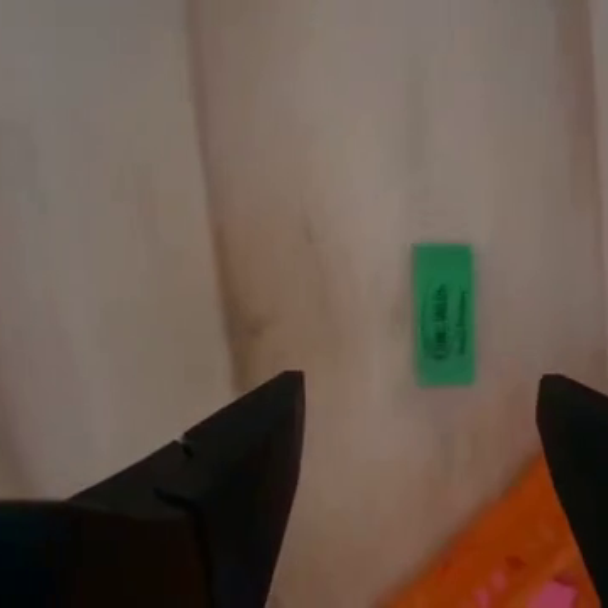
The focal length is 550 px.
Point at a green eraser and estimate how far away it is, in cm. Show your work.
Location: (443, 316)
Endpoints: (444, 244), (444, 385)
Size in pixels = 385 - 244 = 141 px
True size ≈ 5.1 cm
Depth = focal length * true size / size in pixels = 550 * 5.1 / 141 = 19.9 cm
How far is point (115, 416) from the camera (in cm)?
18.0
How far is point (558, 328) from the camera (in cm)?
20.6
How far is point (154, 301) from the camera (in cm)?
17.8
